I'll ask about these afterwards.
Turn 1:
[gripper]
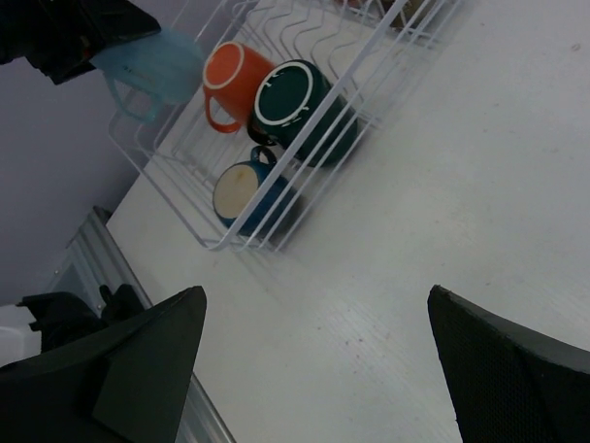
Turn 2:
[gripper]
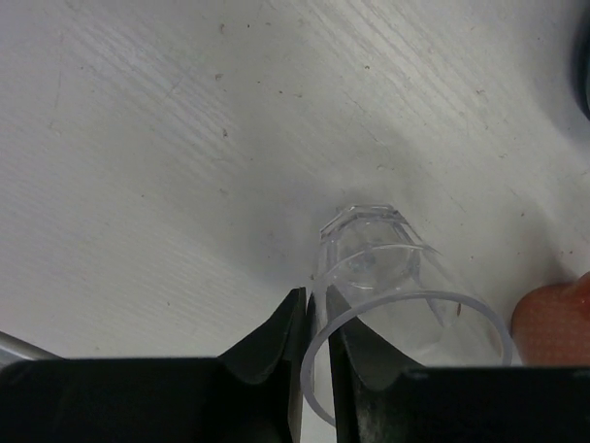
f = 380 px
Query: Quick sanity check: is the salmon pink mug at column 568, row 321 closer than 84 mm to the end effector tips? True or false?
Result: False.
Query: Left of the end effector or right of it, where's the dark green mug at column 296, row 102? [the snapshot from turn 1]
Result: It's left for the dark green mug at column 296, row 102.
